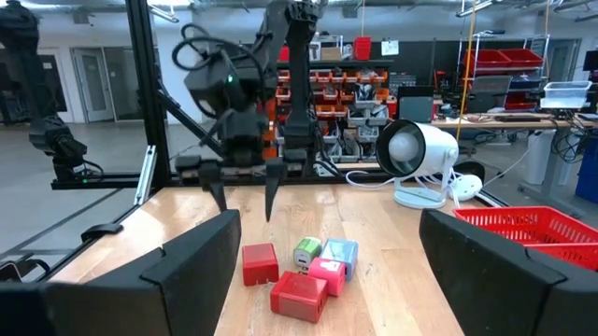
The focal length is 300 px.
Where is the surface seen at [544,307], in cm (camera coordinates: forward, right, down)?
(5.7, 4.7, 2.7)

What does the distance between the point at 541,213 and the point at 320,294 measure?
372mm

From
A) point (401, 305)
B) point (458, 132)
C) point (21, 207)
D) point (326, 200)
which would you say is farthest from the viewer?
point (21, 207)

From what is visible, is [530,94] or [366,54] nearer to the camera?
[366,54]

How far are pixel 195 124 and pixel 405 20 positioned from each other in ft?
15.710

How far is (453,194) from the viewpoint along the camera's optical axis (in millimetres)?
617

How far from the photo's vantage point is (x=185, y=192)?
70.3cm

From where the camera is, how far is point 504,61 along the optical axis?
371.4cm

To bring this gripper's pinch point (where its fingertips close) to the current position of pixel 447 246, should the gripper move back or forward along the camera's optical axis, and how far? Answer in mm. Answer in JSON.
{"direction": "back", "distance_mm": 21}

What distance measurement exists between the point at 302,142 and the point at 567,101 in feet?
8.140

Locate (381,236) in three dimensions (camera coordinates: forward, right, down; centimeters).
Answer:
(49.3, 13.3, 11.2)

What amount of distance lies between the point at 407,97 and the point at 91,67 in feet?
16.343

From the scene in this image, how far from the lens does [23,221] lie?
251.0cm

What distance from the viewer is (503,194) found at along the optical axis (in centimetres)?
271.6

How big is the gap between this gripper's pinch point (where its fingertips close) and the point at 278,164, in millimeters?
311

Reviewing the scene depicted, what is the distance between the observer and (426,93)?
2.124 metres

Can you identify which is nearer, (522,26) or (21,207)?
(21,207)

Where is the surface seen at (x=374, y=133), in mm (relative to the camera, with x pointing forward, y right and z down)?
(2255, 550, -258)

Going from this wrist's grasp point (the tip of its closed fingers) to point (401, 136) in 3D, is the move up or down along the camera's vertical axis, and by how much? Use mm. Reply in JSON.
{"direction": "up", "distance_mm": 79}

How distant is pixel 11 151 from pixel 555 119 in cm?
703.5

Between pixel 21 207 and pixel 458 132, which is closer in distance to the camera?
pixel 458 132

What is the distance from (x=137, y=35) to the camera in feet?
2.131

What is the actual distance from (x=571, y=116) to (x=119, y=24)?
571.6cm

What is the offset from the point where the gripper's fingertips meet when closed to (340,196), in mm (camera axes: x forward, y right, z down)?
(552, 77, 43)

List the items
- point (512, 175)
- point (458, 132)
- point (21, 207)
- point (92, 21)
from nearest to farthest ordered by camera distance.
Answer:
point (458, 132) < point (21, 207) < point (512, 175) < point (92, 21)

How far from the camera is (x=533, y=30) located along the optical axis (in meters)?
4.631

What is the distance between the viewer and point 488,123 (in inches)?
85.88
